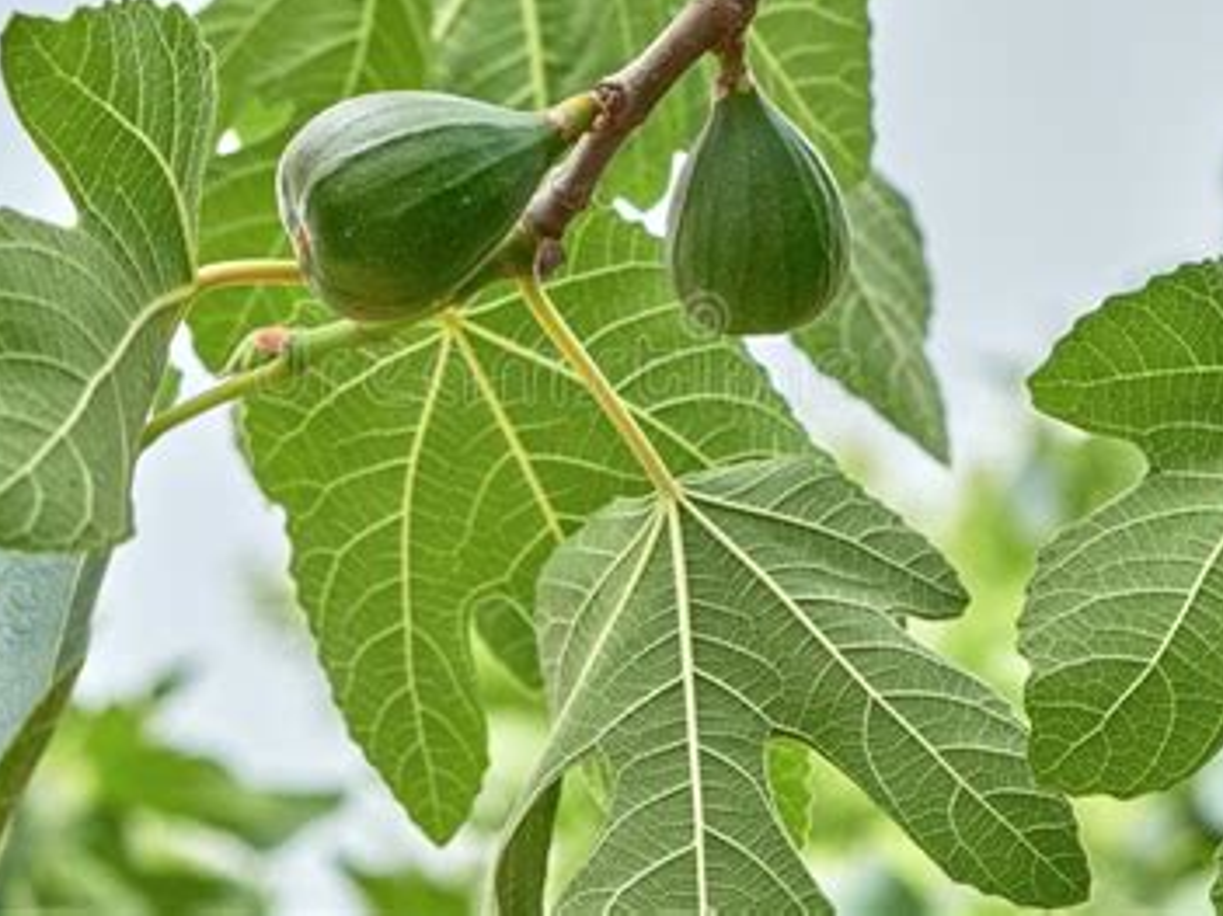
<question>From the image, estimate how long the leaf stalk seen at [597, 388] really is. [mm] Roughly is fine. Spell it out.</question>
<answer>Forty-four millimetres</answer>
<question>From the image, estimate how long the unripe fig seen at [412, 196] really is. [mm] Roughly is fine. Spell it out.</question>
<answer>Forty-eight millimetres</answer>
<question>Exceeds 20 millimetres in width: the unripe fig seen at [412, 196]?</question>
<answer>Yes</answer>
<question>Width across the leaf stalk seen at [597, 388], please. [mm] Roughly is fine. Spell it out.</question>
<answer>Four millimetres</answer>
